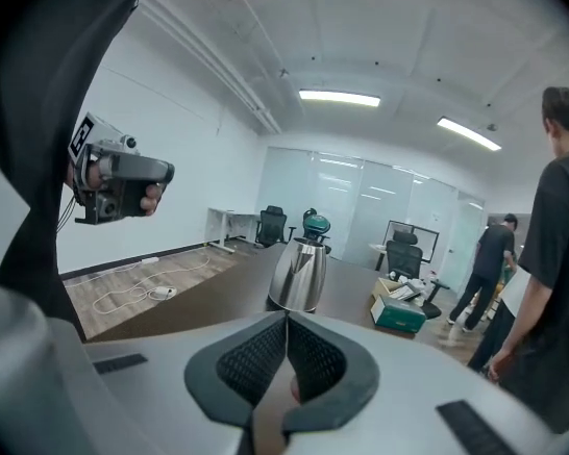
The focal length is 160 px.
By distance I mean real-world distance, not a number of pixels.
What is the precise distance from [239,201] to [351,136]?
2851mm

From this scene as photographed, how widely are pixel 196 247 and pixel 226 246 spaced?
27.20 inches

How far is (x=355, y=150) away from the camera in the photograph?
301.7 centimetres

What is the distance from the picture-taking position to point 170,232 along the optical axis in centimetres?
212.1

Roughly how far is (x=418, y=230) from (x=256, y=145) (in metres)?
3.735

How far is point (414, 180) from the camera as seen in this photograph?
265.6 cm

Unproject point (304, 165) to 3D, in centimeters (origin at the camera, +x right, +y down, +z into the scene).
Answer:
(44.6, -140.1, 339.2)

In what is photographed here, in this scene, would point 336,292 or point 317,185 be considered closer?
point 336,292

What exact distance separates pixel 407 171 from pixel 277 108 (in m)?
3.264

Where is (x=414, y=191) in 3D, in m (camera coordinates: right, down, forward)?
(2.673, -0.792, 2.673)

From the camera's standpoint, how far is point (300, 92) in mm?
2031

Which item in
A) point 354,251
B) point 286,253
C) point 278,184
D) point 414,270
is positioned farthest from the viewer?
point 278,184

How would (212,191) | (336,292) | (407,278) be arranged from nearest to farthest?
1. (336,292)
2. (407,278)
3. (212,191)

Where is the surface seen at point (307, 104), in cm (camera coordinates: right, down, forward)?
(52.2, -286.6, 315.0)

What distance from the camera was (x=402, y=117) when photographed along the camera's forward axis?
101.63 inches

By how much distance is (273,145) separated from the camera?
358.7 cm

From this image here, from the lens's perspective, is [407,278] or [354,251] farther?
[354,251]

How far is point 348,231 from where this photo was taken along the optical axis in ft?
10.447

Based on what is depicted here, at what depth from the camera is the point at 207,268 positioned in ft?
6.886

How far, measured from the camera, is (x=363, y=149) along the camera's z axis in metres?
2.963

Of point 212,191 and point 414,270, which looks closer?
point 414,270

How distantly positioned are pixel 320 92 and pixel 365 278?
2.582 metres

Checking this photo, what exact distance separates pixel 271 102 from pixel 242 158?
1.568 meters
